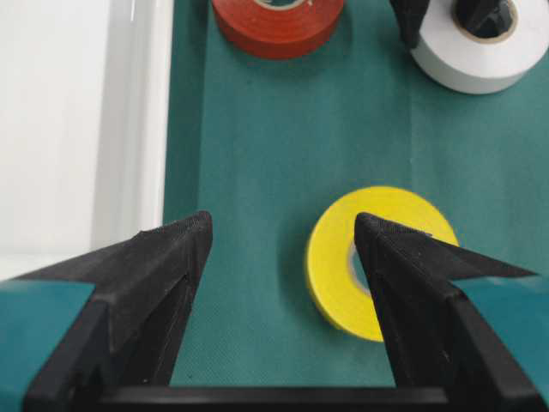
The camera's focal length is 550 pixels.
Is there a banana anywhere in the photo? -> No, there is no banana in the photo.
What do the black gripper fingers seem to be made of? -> Black plastic
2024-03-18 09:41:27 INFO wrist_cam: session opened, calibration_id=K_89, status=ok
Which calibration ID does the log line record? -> K_89
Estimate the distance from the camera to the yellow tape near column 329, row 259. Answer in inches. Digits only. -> 10.2
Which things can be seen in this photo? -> The photo shows a red roll, a white roll and a yellow roll of tape on a green surface, part of a white tray-like object, and black gripper fingers with teal parts.
